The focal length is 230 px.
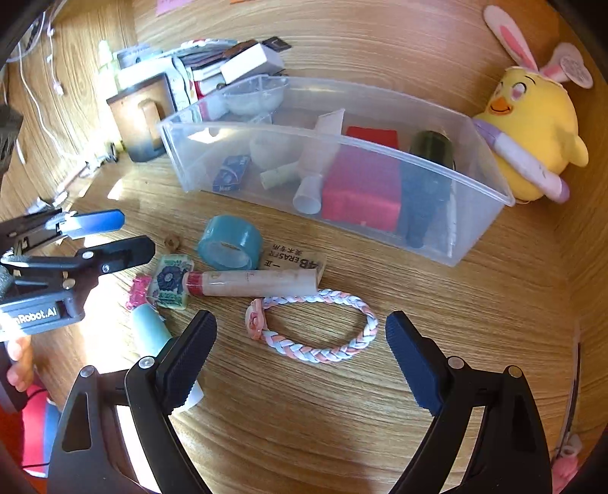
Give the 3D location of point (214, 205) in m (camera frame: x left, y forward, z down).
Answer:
(0.076, 0.197, -0.043)

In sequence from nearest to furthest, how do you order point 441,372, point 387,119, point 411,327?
point 441,372, point 411,327, point 387,119

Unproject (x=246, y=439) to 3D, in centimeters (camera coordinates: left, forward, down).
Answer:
(2.8, 9.2, 9.7)

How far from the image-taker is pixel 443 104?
25.5cm

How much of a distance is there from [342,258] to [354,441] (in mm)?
116

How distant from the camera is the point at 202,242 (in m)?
0.132

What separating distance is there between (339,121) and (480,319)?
224 mm

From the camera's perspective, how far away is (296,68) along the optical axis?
291 mm

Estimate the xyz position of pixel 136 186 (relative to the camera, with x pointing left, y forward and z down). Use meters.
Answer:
(0.201, 0.230, -0.081)

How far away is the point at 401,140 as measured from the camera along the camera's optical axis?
21.5 cm

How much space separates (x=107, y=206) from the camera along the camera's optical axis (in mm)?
214

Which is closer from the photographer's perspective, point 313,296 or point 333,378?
point 333,378

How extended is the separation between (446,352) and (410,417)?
0.046m

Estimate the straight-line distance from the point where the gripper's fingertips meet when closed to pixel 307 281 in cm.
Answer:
2.2

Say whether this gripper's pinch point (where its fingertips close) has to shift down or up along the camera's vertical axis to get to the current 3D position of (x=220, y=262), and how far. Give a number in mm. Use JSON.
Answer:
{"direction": "up", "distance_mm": 30}

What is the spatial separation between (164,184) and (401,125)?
0.273 metres

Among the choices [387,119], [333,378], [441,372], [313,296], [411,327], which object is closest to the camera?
[441,372]

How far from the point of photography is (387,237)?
16.0 centimetres

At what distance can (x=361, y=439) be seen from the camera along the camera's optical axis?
0.294 ft

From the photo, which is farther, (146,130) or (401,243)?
(146,130)

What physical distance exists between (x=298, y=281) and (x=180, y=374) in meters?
0.076

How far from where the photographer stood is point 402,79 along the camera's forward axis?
0.831 feet

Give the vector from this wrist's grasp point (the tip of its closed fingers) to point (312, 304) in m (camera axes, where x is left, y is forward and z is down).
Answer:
(-0.007, 0.010, -0.005)

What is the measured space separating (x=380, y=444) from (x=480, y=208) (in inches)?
5.48

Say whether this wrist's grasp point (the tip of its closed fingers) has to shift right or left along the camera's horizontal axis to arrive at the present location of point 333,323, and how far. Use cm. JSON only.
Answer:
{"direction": "right", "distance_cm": 1.9}

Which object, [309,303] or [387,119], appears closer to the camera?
[309,303]

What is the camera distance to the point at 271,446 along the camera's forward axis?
0.090 m
